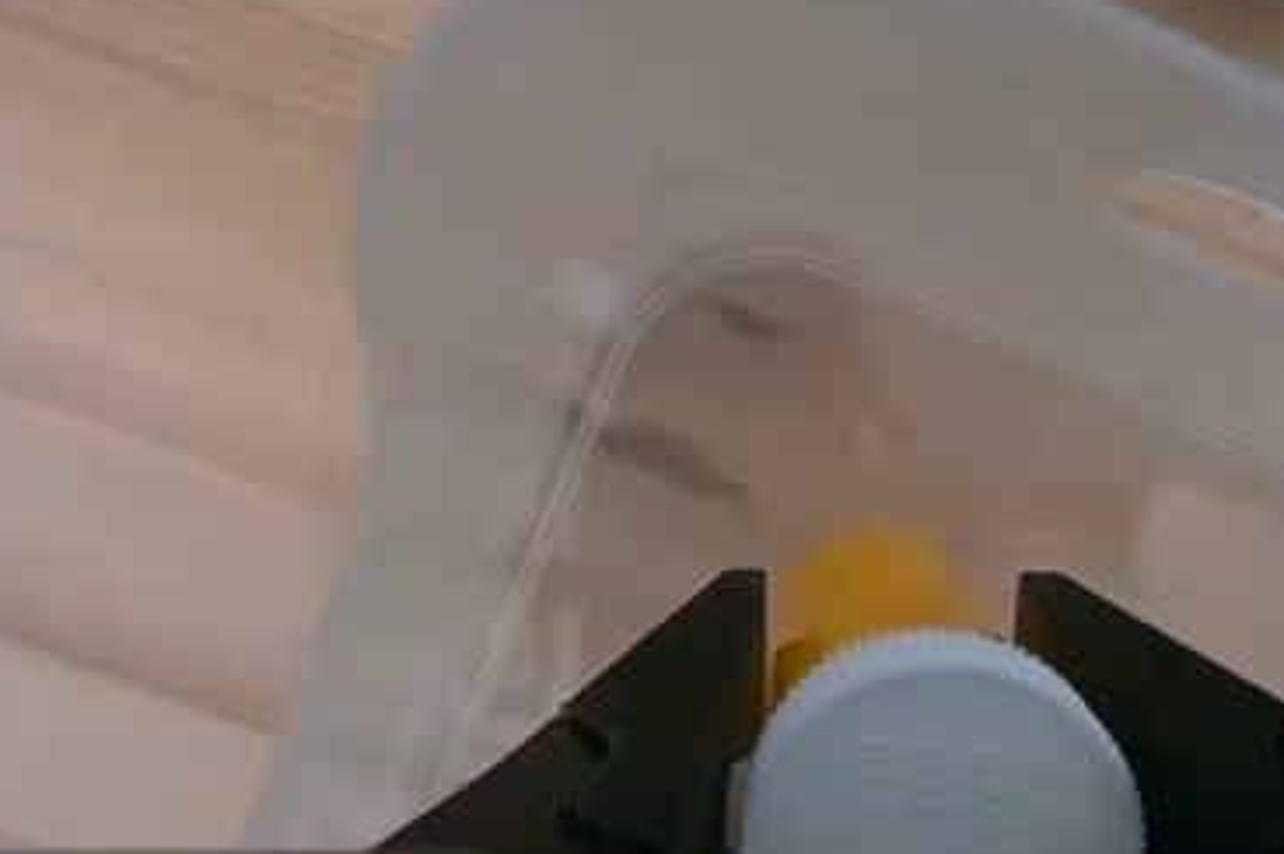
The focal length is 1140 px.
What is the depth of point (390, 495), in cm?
14.0
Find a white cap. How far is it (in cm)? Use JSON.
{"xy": [939, 810], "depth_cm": 6.7}
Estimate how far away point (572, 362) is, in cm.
14.0
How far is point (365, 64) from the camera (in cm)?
13.6
